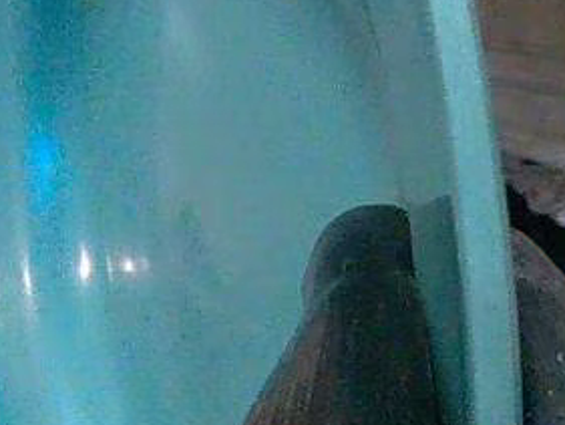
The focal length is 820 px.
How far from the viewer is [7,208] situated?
0.217m

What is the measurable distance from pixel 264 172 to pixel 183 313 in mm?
55

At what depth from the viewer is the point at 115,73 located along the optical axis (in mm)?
190

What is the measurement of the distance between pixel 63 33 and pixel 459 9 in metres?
0.159

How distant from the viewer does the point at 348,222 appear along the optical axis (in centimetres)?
8.8

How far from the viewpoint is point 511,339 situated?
5.8cm

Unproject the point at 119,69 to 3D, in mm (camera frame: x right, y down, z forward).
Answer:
(-36, -32, 188)

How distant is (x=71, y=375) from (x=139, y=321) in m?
0.028

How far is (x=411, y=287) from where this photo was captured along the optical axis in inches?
2.92

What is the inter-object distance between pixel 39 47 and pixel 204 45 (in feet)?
0.231

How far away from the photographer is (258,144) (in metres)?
0.138

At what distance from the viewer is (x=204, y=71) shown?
0.153 m

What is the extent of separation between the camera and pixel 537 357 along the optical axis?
0.063 meters

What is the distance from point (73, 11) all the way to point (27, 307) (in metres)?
0.076

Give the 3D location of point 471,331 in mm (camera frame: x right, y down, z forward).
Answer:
(14, 8, 58)

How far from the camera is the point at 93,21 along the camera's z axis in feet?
0.625

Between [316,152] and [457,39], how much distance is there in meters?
0.064

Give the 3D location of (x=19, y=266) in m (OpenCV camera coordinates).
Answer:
(-0.067, 0.014, 0.217)
